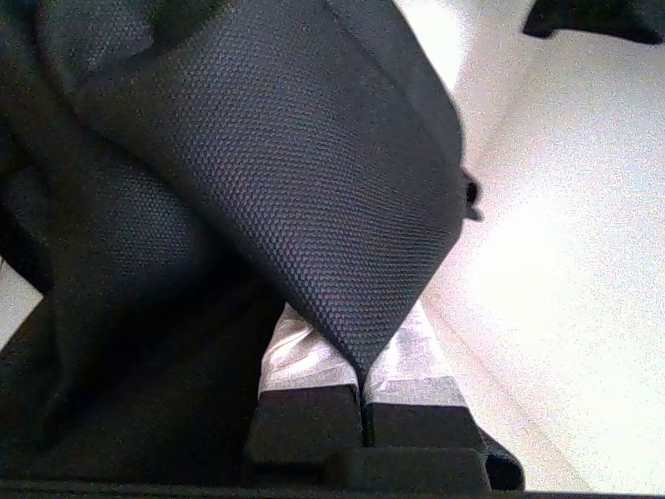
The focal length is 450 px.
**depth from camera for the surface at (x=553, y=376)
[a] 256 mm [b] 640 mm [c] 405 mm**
[b]

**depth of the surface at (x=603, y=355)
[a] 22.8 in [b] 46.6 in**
[a]

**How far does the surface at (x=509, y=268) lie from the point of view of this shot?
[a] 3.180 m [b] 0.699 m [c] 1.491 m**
[b]

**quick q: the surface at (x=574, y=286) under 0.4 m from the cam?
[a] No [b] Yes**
[a]

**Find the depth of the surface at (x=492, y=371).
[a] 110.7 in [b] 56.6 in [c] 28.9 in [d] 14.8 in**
[c]

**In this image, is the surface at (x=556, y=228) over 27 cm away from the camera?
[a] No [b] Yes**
[b]

